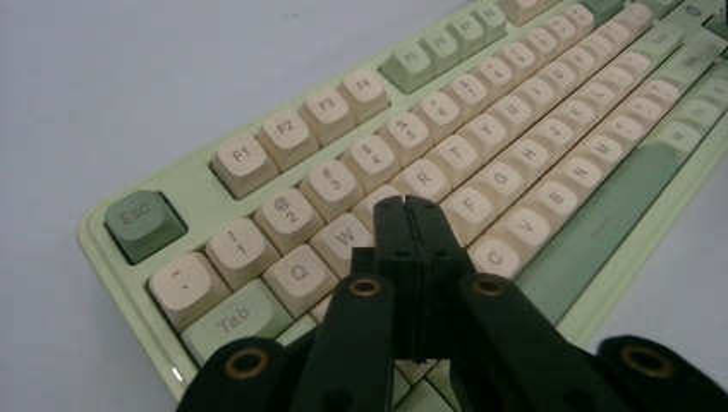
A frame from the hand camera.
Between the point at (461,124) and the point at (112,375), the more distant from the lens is the point at (461,124).
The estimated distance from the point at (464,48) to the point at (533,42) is 0.04 m.
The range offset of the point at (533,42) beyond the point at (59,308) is 0.05 m.
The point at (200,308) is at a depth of 0.11 m.
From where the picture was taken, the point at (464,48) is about 0.18 m away.
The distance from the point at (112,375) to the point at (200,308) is 0.05 m.
